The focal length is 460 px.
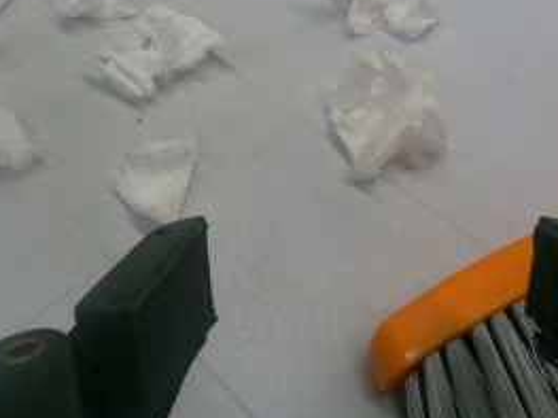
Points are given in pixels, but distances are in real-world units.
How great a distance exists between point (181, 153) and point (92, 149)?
0.04m

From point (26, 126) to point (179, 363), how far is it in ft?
0.54

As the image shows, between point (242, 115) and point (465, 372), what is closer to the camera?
point (465, 372)

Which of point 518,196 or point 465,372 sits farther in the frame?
point 518,196

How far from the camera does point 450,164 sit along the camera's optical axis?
0.17 m

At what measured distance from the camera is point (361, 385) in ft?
0.43

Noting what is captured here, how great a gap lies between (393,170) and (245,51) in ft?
0.32

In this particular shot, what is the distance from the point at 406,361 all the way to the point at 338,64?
0.14 metres

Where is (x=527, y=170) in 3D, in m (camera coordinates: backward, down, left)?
(-0.170, -0.015, -0.096)

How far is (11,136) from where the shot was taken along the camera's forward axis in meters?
0.20

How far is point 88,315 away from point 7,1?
0.26 m

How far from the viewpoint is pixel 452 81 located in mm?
201

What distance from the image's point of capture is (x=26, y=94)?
8.55 inches

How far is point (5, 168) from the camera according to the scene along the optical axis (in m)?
0.19

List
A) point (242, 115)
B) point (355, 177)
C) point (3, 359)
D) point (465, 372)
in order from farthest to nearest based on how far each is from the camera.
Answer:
point (242, 115), point (355, 177), point (465, 372), point (3, 359)

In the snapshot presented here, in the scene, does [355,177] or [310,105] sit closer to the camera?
[355,177]

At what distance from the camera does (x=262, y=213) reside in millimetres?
170

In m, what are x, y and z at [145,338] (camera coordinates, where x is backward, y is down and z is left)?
(-0.070, 0.019, 0.019)

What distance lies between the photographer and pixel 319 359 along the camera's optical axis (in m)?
0.14

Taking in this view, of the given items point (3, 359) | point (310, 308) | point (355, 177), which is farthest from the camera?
point (355, 177)

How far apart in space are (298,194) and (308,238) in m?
0.02

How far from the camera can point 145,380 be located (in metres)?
0.07

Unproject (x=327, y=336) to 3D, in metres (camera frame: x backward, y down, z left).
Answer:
(-0.141, 0.039, -0.015)
